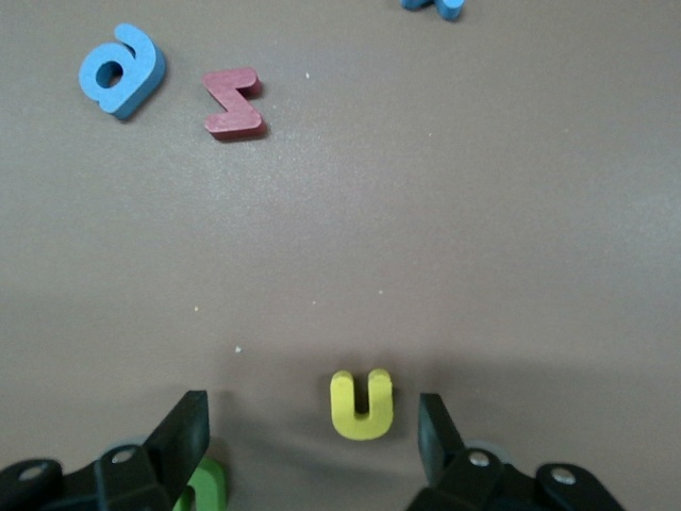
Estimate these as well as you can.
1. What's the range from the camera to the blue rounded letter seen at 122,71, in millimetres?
170 millimetres, roughly.
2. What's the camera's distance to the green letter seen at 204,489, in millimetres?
Estimated at 153 millimetres.
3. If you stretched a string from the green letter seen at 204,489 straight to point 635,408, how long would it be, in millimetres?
My estimate is 168 millimetres.
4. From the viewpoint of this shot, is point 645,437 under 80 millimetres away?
no
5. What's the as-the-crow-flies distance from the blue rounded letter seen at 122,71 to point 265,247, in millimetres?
Roughly 95 millimetres.
